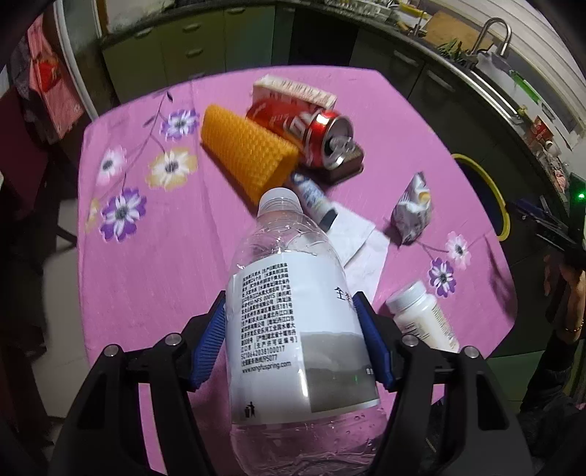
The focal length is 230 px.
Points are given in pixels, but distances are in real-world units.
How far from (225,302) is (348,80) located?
0.456 metres

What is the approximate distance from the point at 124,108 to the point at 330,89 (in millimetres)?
380

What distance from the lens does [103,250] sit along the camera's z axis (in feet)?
0.632

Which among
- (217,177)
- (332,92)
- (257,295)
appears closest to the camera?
(257,295)

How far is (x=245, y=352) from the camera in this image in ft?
0.258

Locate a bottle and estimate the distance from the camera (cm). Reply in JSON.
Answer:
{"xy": [293, 330], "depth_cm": 7.7}

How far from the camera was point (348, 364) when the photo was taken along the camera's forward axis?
73 millimetres

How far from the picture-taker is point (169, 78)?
3.818 feet

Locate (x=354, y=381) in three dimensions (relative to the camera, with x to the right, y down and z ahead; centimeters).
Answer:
(2.4, 5.3, 7.0)

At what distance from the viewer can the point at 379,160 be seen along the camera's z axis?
284mm

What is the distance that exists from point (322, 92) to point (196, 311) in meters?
0.304

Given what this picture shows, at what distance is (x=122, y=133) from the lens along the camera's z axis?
25.8cm

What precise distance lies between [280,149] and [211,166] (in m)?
0.105

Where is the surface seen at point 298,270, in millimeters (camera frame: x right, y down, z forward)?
(3, 12, 91)

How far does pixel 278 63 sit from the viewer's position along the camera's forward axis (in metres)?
1.398

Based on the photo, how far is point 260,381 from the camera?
0.227 feet

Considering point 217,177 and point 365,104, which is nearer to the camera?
point 217,177

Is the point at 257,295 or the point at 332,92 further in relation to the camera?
the point at 332,92
